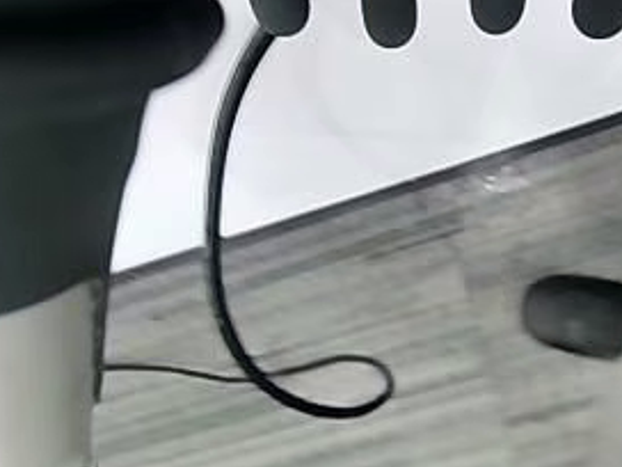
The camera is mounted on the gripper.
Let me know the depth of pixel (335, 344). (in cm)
approx. 67.3 cm
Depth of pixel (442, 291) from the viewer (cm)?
approx. 64.0 cm
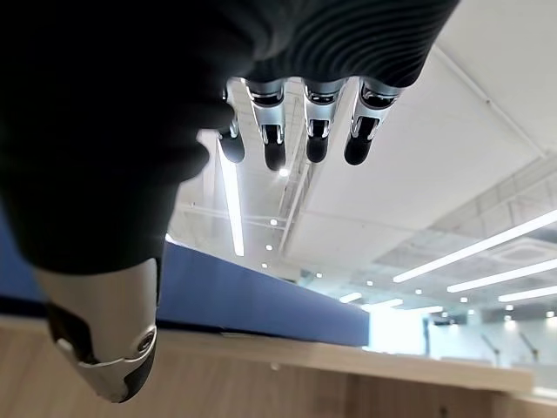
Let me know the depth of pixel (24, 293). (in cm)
approx. 13.9 cm
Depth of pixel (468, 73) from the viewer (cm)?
approx. 112.4 cm
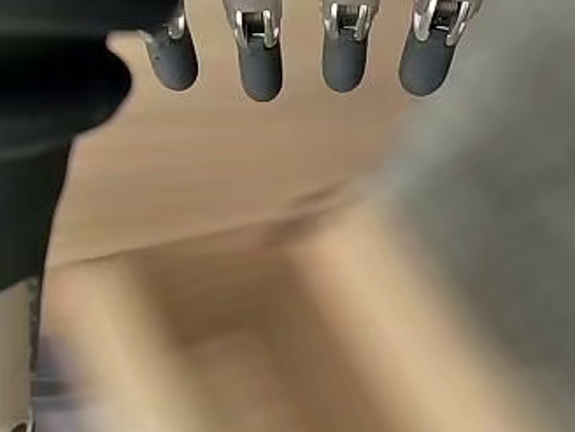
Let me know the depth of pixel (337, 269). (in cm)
approx. 83.6 cm
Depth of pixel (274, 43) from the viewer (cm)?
approx. 17.7 cm
